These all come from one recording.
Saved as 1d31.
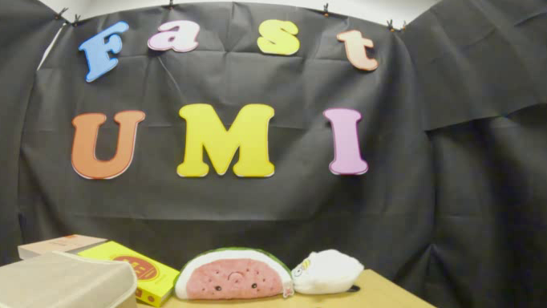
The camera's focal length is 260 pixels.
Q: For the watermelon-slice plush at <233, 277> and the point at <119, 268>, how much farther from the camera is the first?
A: about 19.9 cm
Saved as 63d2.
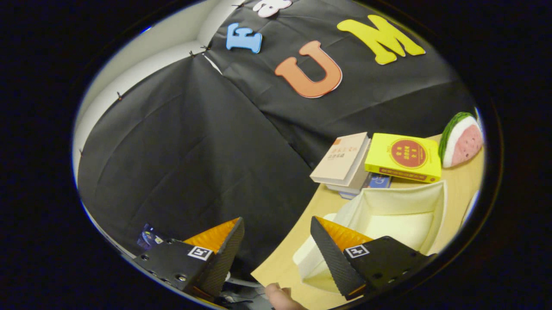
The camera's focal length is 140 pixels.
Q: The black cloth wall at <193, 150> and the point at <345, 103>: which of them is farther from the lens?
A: the black cloth wall at <193, 150>
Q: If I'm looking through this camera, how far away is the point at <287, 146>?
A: about 94.8 cm
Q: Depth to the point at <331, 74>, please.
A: about 51.5 cm
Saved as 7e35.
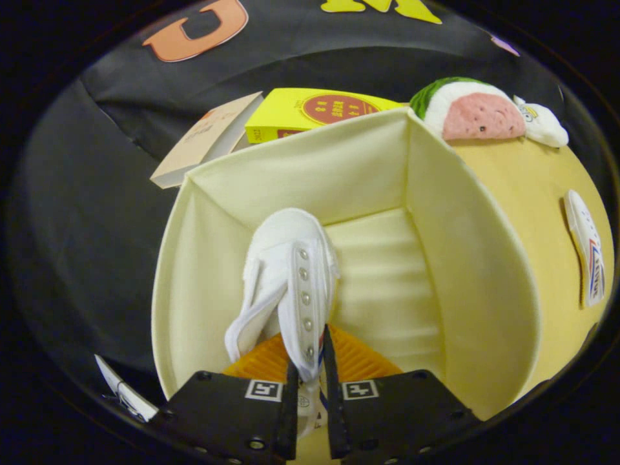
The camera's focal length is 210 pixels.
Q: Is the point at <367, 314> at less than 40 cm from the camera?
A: yes
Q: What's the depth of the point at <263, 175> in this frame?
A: about 15.8 cm
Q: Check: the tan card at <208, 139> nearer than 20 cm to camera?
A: no
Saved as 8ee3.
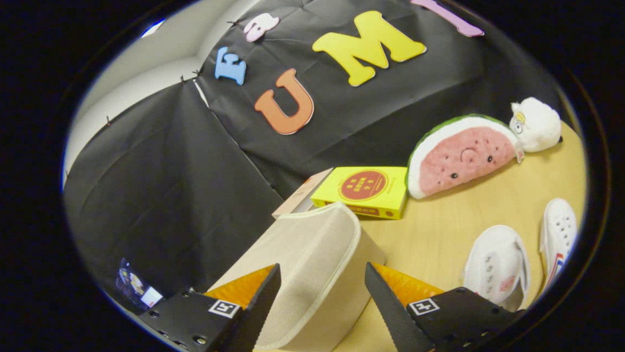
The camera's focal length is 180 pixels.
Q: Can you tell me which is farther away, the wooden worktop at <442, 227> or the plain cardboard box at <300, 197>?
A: the plain cardboard box
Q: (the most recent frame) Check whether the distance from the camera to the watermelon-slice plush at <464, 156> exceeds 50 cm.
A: no
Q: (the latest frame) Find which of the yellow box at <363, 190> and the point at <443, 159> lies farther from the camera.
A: the yellow box at <363, 190>
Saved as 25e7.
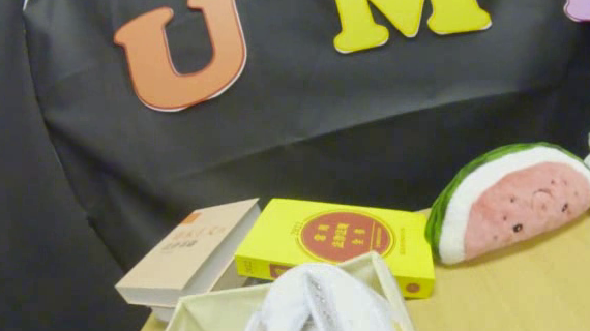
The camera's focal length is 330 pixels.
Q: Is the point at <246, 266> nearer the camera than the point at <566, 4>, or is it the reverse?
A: the point at <246, 266>
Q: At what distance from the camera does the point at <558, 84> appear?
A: about 59.8 cm
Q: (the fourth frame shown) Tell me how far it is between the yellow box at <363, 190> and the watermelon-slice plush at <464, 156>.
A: about 27.5 cm
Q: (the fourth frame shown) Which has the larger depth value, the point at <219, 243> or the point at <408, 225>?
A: the point at <219, 243>
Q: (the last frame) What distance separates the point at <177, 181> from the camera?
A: about 77.1 cm
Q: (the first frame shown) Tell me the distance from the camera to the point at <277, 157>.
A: about 97.1 cm
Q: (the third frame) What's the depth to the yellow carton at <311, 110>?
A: about 27.8 cm
